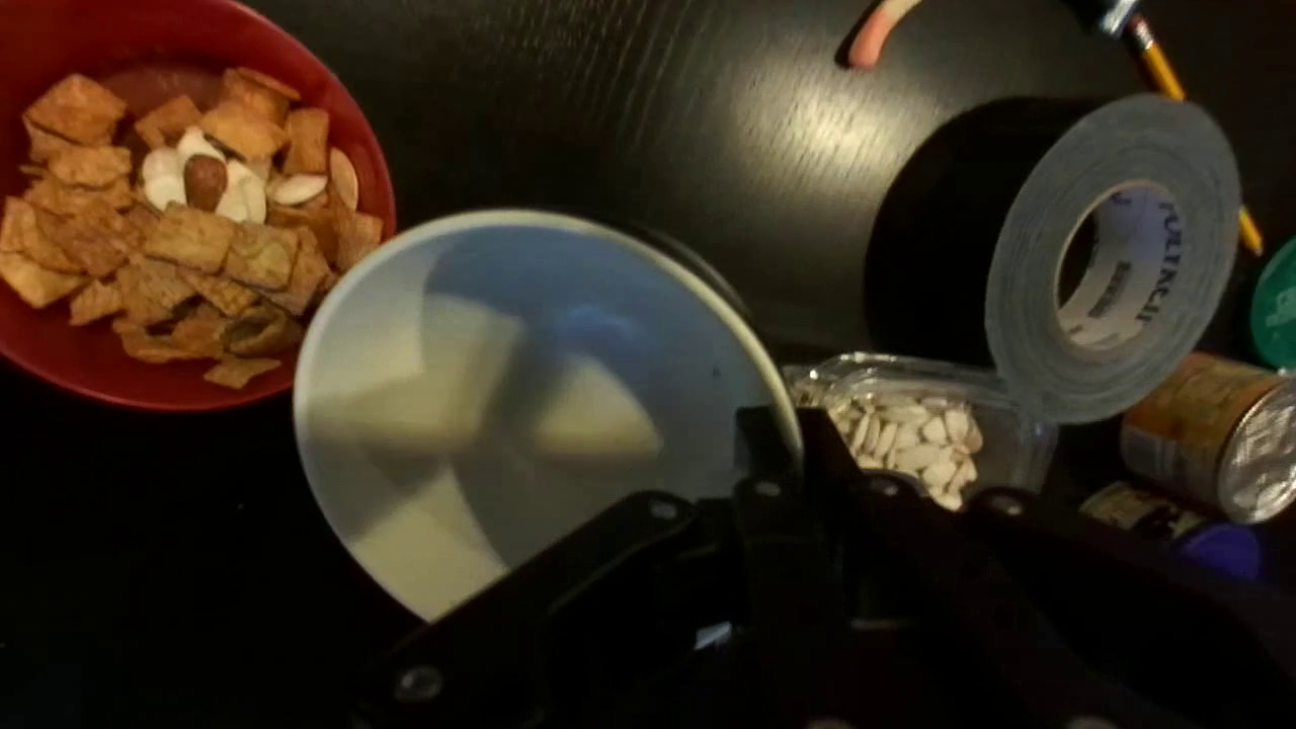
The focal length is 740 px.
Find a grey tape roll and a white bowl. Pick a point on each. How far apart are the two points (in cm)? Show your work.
Grey tape roll: at (1046, 178), depth: about 31.9 cm
White bowl: at (533, 368), depth: about 19.8 cm
Difference across the image: about 21.7 cm
Depth difference = 31.9 - 19.8 = 12.1 cm
Straight-line distance = sqrt(difference across the image^2 + depth difference^2) = sqrt(21.7^2 + 12.1^2) = 24.8 cm
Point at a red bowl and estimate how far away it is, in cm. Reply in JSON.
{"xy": [155, 47], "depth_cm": 23.5}
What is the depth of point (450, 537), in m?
0.199
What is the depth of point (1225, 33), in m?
0.395
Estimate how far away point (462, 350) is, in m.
0.190
